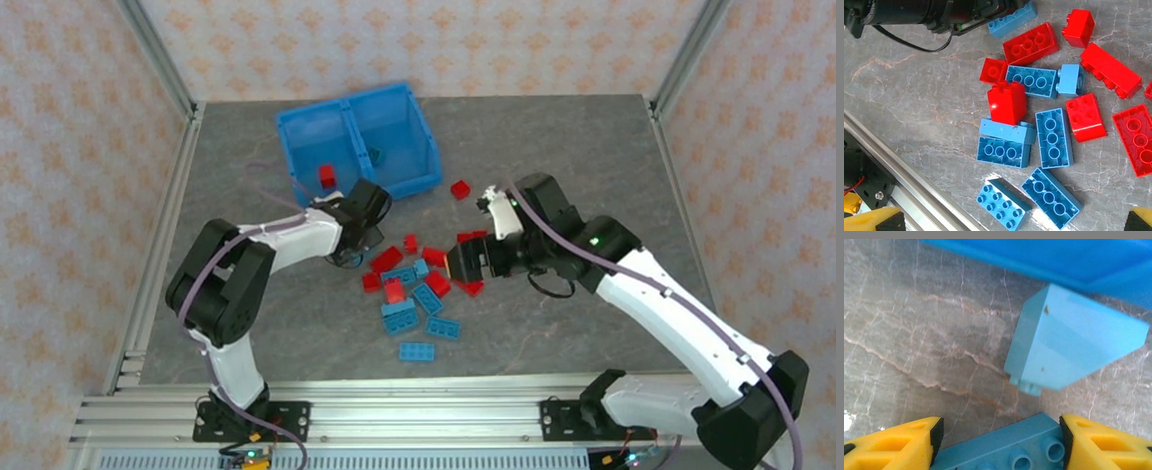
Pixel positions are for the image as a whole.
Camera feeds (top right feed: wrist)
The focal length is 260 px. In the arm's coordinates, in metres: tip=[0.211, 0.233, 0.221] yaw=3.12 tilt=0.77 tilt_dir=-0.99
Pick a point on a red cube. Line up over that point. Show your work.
Red cube: at (1007, 101)
Going straight down, the gripper lands at: (1107, 182)
Offset right in the picture ≈ -0.091 m
Offset up in the picture ≈ 0.087 m
Picture right, in the arm's axes = (cos(yaw), sin(yaw)) = (cos(3.12), sin(3.12)) = (-1.000, 0.022)
Picture up, in the arm's axes = (-sin(yaw), cos(yaw)) = (-0.022, -1.000)
Move = offset right × picture right + offset up × picture up = -0.091 × (-1.000, 0.022) + 0.087 × (-0.022, -1.000) = (0.089, -0.089) m
Goal = tip + move = (0.211, 0.233) + (0.089, -0.089) = (0.300, 0.144) m
Length of the move = √(0.089² + (-0.089)²) = 0.126 m
Lined up before the move (within 0.02 m)? 0.126 ≥ 0.02, so no
